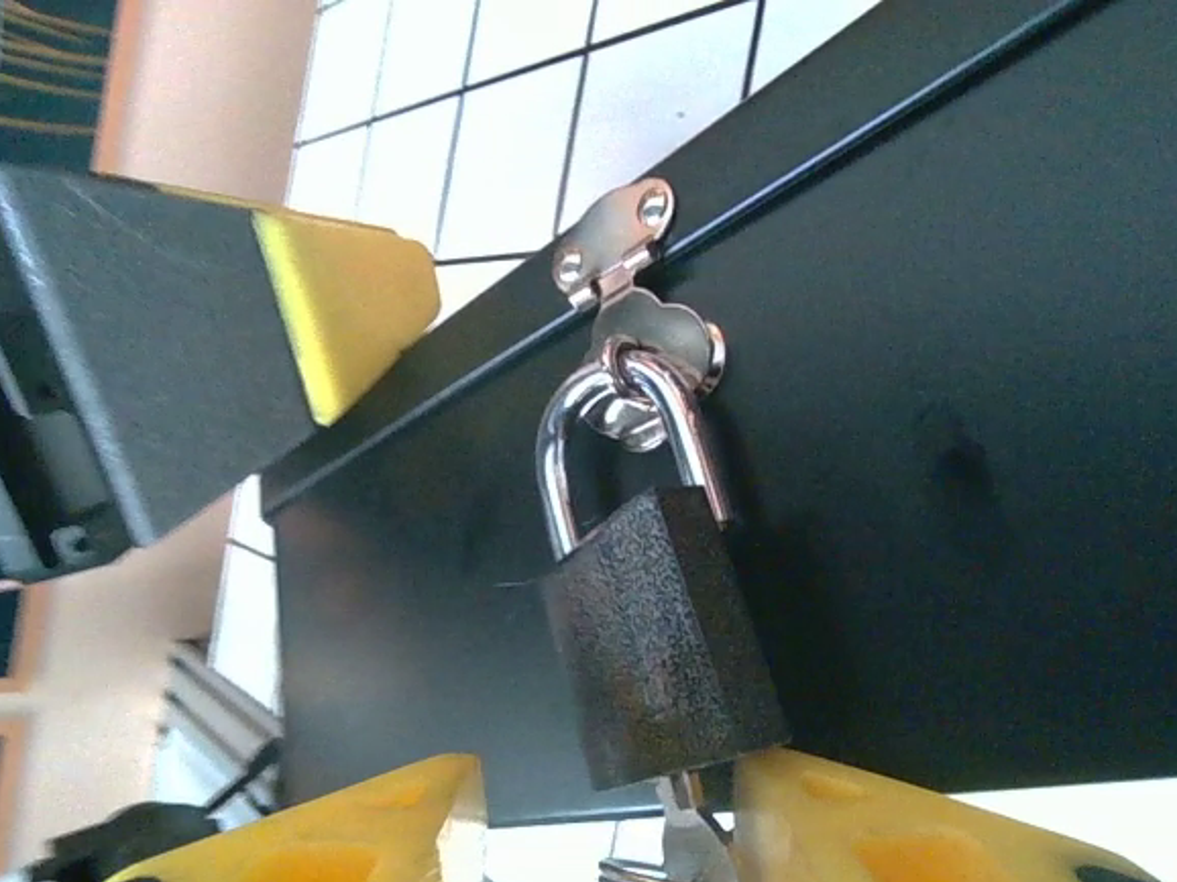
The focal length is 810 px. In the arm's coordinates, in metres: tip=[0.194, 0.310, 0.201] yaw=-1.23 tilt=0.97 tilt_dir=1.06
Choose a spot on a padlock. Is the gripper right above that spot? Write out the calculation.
Padlock: at (652, 626)
Going straight down, the gripper lands at: (607, 794)
Error right in the picture ~ 0.011 m
Error up in the picture ~ 0.018 m
Picture right, in the arm's axes = (cos(yaw), sin(yaw)) = (cos(-1.23), sin(-1.23)) = (0.334, -0.942)
Picture up, in the arm's axes = (-sin(yaw), cos(yaw)) = (0.942, 0.334)
Move = error right * picture right + error up * picture up = 0.011 * (0.334, -0.942) + 0.018 * (0.942, 0.334) = (0.021, -0.004) m
New position = tip + move = (0.194, 0.310) + (0.021, -0.004) = (0.215, 0.306) m
Length of the move = sqrt(0.021**2 + (-0.004)**2) = 0.021 m
Lined up (within 0.02 m)? 0.021 >= 0.02, so no
